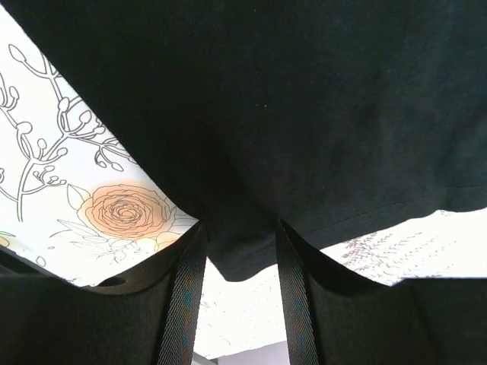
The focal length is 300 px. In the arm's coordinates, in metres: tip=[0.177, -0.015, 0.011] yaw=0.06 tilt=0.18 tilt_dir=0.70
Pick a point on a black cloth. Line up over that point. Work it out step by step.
Black cloth: at (329, 117)
Spot straight below the gripper: (240, 223)
Gap right in the picture: about 0.034 m
Gap up in the picture: about 0.056 m
Picture right, in the arm's axes = (cos(yaw), sin(yaw)) = (cos(0.06), sin(0.06)) = (0.998, 0.060)
Picture up, in the arm's axes = (-sin(yaw), cos(yaw)) = (-0.060, 0.998)
Move = gap right * picture right + gap up * picture up = 0.034 * (0.998, 0.060) + 0.056 * (-0.060, 0.998) = (0.031, 0.058) m
New position = tip + move = (0.177, -0.015) + (0.031, 0.058) = (0.208, 0.043) m
Length of the move = sqrt(0.031^2 + 0.058^2) = 0.066 m
Lined up already (within 0.02 m)? 0.066 >= 0.02, so no
